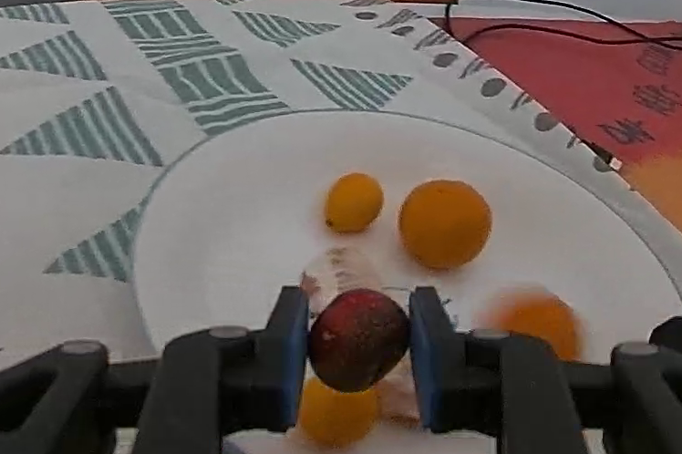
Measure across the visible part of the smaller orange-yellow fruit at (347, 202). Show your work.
Actual span ≈ 2.4 cm
Edge pixels: (327, 195), (380, 214)
Apparent span = sqrt((380 - 327)^2 + (214 - 195)^2) = 56 px
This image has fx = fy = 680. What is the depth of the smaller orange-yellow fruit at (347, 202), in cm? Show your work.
Distance = focal length * actual span / apparent span = 680 * 2.4 / 56 = 29.1 cm
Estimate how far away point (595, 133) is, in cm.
45.8
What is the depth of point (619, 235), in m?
0.278
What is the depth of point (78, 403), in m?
0.078
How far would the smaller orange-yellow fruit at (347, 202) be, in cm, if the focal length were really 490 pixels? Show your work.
Distance = focal length * actual span / apparent span = 490 * 2.4 / 56 = 21.0 cm
